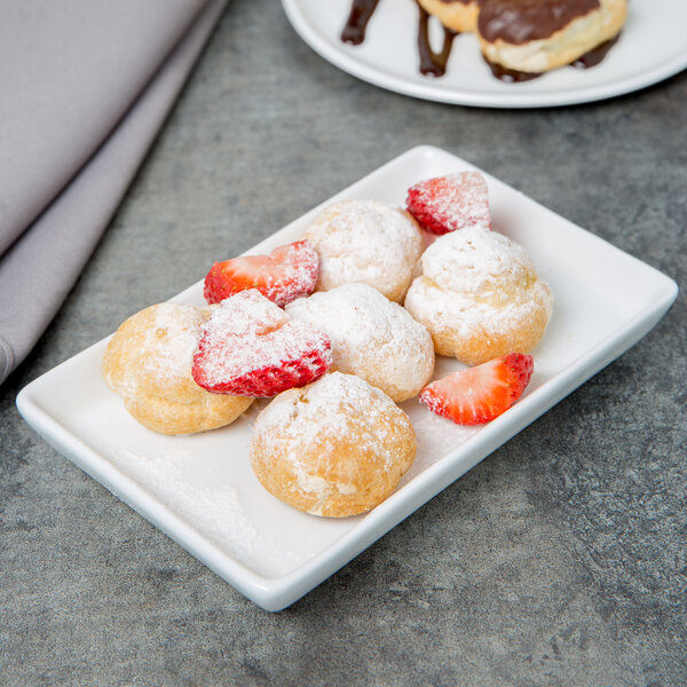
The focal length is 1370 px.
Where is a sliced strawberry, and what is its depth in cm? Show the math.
Location: (258, 349)
Edges: (198, 346), (331, 353)
Size in pixels = √((331 − 198)² + (353 − 346)²) = 133 px
True size ≈ 4.1 cm
Depth = focal length × true size ÷ size in pixels = 1370 × 4.1 ÷ 133 = 42.2 cm
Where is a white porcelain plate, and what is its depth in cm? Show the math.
Location: (219, 458)
Edges: (123, 499), (654, 270)
Size in pixels = √((654 − 123)² + (499 − 270)²) = 578 px
True size ≈ 18.6 cm
Depth = focal length × true size ÷ size in pixels = 1370 × 18.6 ÷ 578 = 44.1 cm
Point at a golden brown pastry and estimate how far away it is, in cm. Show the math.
Location: (332, 447)
Edges: (251, 452), (415, 440)
Size in pixels = √((415 − 251)² + (452 − 440)²) = 164 px
True size ≈ 4.9 cm
Depth = focal length × true size ÷ size in pixels = 1370 × 4.9 ÷ 164 = 40.9 cm
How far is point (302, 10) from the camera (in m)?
0.642
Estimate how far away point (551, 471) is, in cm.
45.4
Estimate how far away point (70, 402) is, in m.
0.451
